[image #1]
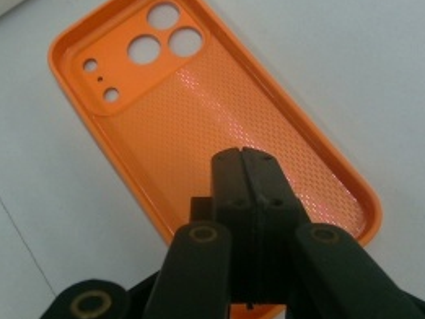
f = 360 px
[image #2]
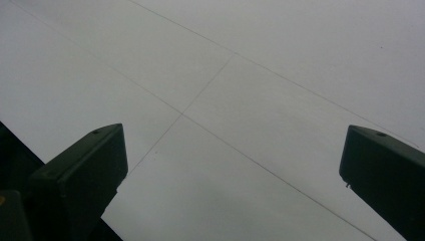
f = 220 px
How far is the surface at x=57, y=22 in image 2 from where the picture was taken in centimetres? 27.5
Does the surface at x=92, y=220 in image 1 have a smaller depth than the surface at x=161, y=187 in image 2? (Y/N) Y
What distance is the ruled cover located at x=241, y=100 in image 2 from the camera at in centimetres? 21.6
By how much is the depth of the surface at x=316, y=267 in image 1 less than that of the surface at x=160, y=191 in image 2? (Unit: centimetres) 11.9
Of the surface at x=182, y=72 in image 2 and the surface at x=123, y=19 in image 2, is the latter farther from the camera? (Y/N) Y
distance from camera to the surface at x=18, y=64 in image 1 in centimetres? 17.8
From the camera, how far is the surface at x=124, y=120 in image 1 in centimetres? 16.2
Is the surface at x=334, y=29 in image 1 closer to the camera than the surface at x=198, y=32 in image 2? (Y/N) Y
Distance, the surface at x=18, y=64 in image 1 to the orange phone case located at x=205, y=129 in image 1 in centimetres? 10.4
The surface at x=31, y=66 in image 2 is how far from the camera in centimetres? 24.5
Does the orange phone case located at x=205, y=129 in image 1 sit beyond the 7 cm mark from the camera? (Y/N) Y
